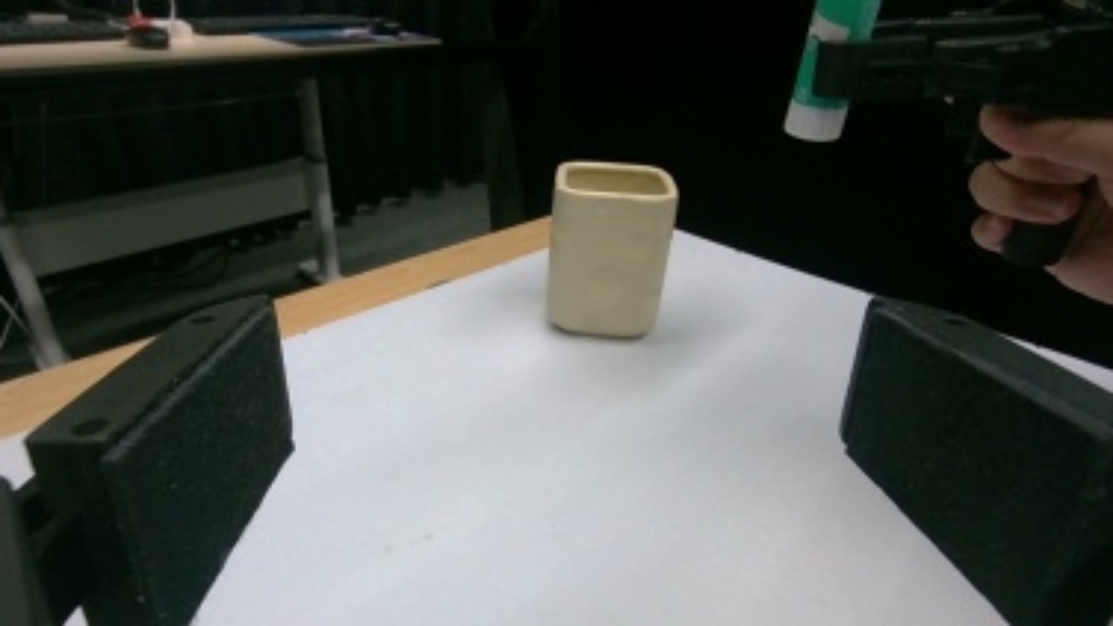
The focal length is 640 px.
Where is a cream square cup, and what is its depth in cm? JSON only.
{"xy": [612, 249], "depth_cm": 42.9}
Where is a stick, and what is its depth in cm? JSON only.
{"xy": [819, 119], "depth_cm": 28.5}
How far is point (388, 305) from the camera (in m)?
0.503
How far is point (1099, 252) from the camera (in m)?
0.287
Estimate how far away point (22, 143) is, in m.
1.551
